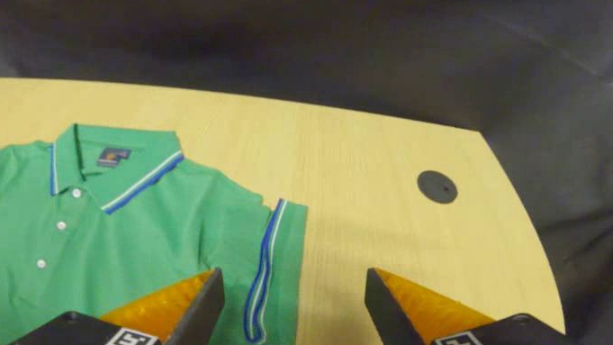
- does the spot at (311, 99) exceed 0.5 meters in distance from the camera
- No.
- Let me know the depth of the spot at (409, 167).
- 0.337 meters.
- Quick one: depth of the spot at (303, 275)?
- 0.217 meters.
- How much further from the camera does the spot at (383, 140) appear to be than the spot at (318, 190)?
- 0.082 meters.
- What's the depth of the spot at (463, 7) in this frame?
- 0.276 meters.
- The spot at (259, 136) is how far from the camera?
- 0.337 meters.
